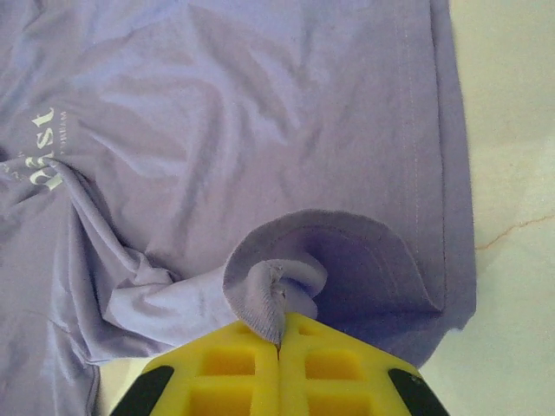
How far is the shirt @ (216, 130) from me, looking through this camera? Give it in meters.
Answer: 0.285
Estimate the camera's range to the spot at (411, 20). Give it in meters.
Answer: 0.219
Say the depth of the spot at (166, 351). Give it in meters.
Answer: 0.284
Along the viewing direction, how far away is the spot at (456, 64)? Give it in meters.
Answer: 0.205
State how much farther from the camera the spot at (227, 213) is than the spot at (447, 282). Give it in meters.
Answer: 0.075
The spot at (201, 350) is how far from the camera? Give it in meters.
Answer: 0.070
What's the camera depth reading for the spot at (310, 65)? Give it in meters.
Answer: 0.250
